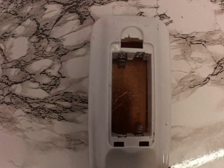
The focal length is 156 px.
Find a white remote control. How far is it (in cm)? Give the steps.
Pixel: (129, 43)
Edge pixels: (89, 109), (170, 109)
Span in the image = 170 - 89 = 81 px
True span ≈ 4.6 cm
Depth = focal length * true span / span in the image = 156 * 4.6 / 81 = 8.9 cm
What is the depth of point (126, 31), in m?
0.086
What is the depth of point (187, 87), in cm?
11.7
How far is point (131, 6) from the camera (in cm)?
11.5
